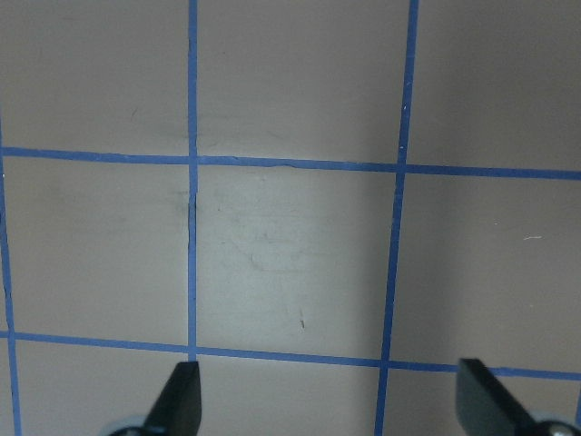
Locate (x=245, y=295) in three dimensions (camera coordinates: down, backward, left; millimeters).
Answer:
(96, -513, 60)

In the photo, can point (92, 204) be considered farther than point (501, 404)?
Yes

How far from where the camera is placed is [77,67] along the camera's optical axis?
19.02 inches

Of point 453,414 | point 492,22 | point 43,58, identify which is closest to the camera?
point 492,22

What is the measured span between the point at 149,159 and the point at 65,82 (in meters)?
0.130

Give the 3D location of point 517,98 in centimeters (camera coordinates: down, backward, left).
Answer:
(-12.9, -45.5, -24.2)

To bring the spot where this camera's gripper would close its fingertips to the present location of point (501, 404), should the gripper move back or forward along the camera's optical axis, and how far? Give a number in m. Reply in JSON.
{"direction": "back", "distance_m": 0.046}

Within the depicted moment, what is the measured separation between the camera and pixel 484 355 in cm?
50.3

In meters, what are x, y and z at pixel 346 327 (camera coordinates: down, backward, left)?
(0.134, -0.510, -0.063)

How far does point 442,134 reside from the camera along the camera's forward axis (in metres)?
0.467

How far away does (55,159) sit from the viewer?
0.502 m

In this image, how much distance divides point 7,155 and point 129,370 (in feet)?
0.999

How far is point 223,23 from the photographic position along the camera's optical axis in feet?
1.522

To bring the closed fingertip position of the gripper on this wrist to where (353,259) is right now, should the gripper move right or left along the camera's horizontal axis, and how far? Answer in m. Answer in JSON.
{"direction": "right", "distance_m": 0.058}

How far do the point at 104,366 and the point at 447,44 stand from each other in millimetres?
565

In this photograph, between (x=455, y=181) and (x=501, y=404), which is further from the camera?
(x=455, y=181)

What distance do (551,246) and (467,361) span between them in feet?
1.350

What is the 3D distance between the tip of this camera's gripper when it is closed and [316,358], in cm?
37.7

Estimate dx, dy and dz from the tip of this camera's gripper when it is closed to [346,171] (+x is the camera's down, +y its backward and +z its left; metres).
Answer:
(-0.111, -0.320, -0.047)

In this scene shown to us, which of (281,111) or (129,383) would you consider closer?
(281,111)

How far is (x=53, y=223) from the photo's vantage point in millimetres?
516

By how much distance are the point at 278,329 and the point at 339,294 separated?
3.46 inches

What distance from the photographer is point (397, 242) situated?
0.490 meters

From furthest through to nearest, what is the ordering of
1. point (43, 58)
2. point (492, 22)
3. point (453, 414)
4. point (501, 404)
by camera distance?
1. point (453, 414)
2. point (43, 58)
3. point (492, 22)
4. point (501, 404)

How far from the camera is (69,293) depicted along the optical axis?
1.734ft

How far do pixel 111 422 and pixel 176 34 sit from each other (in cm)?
49.7

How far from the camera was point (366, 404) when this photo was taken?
52.4 cm
